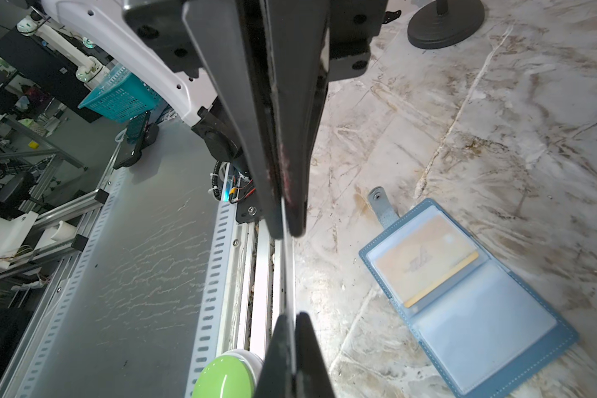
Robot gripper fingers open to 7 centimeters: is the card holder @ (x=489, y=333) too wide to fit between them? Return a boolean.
true
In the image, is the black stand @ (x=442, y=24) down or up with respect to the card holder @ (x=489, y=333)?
up
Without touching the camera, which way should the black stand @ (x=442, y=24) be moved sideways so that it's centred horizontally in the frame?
left
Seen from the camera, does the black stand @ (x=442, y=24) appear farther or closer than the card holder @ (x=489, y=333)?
farther
